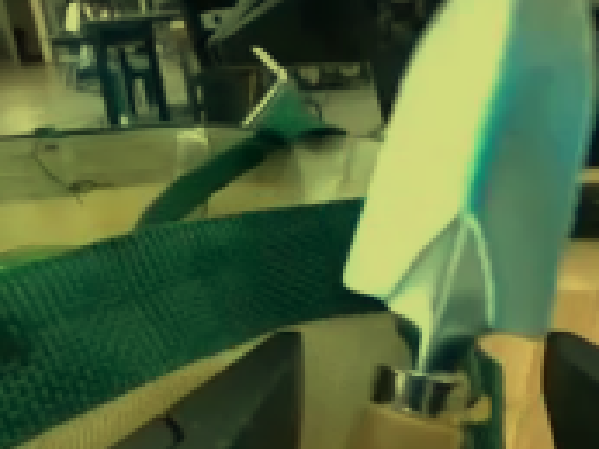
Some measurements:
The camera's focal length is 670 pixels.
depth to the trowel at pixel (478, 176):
9.4 centimeters
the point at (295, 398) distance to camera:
9.5 centimeters
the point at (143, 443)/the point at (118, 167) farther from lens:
the point at (118, 167)
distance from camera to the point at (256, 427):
7.6 centimeters
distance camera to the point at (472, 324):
9.4 centimeters
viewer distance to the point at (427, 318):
9.5 centimeters
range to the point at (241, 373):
8.7 centimeters
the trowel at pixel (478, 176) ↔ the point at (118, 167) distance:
13.0 centimeters
